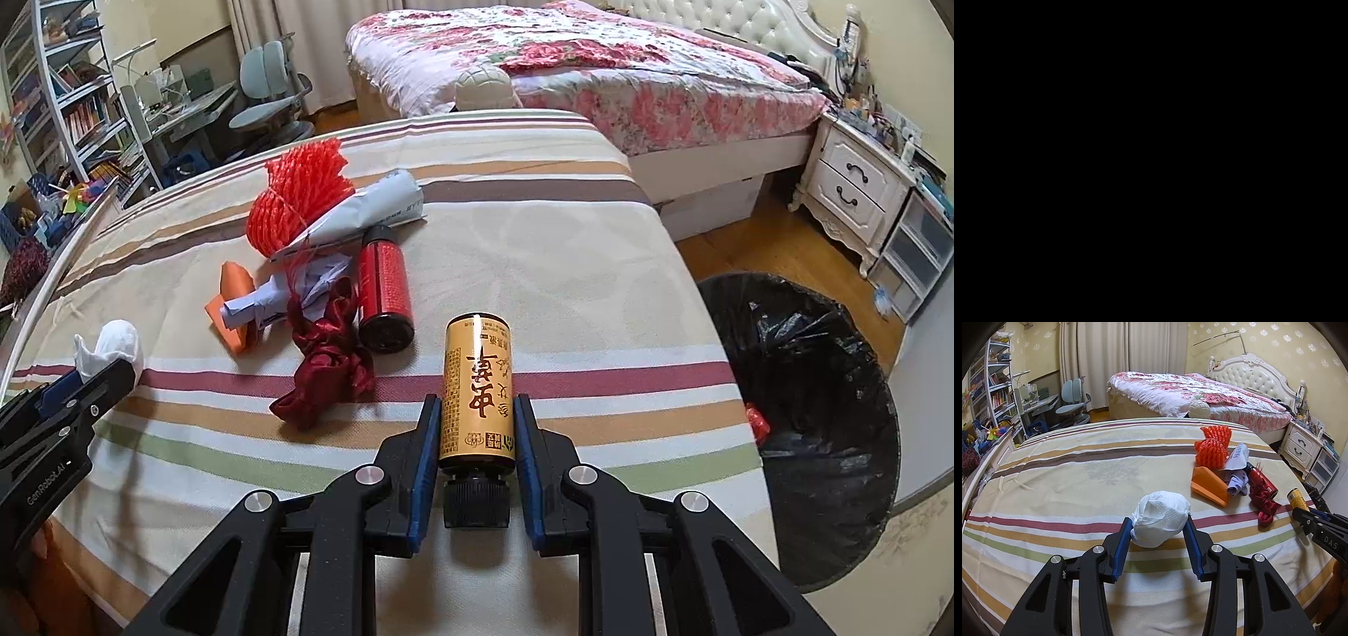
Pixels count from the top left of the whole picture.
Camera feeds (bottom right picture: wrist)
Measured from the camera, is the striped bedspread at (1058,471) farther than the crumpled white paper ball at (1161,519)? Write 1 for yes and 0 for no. 1
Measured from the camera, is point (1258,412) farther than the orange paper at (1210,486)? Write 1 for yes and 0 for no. 1
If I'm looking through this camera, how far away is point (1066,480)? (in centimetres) Approx. 19.4 cm
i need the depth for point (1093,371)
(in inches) Approx. 70.5 in
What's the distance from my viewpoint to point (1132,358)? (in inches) Approx. 75.2 in
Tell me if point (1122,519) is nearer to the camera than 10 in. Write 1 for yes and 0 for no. 1
